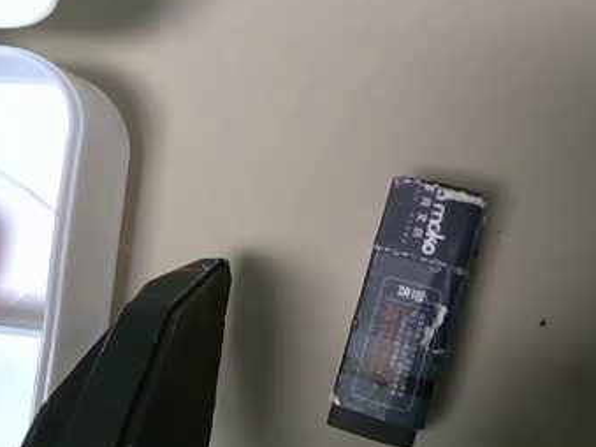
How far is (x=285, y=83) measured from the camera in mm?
135

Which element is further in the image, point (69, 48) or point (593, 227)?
point (69, 48)

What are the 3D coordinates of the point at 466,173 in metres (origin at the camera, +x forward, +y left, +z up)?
(0.126, -0.031, 0.009)

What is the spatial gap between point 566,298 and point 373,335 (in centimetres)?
3.8

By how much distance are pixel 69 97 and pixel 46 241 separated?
29mm

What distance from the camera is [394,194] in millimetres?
110

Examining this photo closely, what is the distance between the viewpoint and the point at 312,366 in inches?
5.01

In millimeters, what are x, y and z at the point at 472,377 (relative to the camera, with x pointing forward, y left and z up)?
(121, -31, -28)

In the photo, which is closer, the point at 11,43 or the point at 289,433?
the point at 289,433

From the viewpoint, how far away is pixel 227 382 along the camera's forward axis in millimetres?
131

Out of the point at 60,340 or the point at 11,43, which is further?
the point at 11,43

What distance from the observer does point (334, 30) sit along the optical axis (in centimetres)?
13.4

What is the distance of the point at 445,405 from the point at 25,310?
8.0 cm

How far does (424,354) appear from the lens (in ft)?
0.35

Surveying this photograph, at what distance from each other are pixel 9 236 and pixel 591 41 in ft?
0.38

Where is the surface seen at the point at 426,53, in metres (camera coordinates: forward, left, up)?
(0.130, -0.024, 0.032)

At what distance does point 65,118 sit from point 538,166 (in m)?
0.09

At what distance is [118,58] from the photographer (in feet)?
0.47

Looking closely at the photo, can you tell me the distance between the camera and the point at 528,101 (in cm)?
12.5

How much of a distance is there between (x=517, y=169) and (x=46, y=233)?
8.9cm

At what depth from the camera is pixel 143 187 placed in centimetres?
13.8
